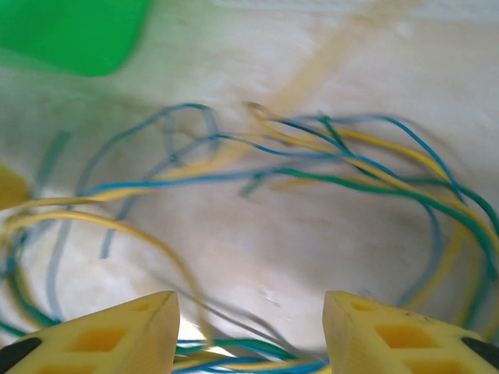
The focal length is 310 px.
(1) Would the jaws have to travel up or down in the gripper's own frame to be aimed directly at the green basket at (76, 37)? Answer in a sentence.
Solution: In gripper coordinates, the vertical direction toward the green basket at (76, 37) is up.
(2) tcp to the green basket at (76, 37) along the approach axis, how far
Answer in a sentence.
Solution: Counting only the direction the gripper points, the green basket at (76, 37) is ahead of the jaw tips by 5.7 in.
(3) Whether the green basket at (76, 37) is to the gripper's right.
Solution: no
